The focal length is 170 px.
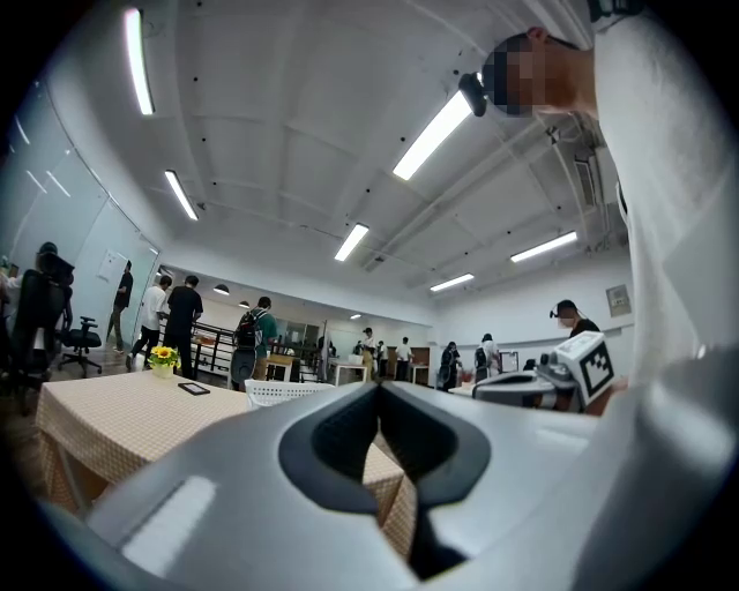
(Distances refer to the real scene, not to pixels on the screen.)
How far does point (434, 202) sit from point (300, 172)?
228.2 centimetres

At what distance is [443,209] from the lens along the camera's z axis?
104.01 inches

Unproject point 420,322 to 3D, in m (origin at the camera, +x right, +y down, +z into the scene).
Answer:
(1.543, 0.912, 5.454)

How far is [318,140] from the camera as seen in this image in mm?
1933

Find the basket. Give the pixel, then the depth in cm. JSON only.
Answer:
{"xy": [284, 394], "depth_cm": 57.1}

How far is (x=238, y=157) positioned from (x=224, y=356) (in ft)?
14.396

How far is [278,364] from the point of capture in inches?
98.00

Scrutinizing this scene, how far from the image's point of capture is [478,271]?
420.5 cm

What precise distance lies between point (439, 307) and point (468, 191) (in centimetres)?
418.9

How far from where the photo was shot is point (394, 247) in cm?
388.1

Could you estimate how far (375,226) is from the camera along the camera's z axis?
3.506 m

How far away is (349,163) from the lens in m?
2.299

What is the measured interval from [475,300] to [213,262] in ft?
22.926

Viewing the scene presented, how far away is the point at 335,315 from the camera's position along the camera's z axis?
19.086 ft

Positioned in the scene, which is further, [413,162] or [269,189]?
[269,189]

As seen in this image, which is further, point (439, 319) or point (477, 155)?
point (439, 319)

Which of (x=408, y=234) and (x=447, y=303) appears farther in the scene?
(x=447, y=303)

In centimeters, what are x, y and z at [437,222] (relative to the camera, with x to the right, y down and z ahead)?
(114.1, -128.9, 286.9)
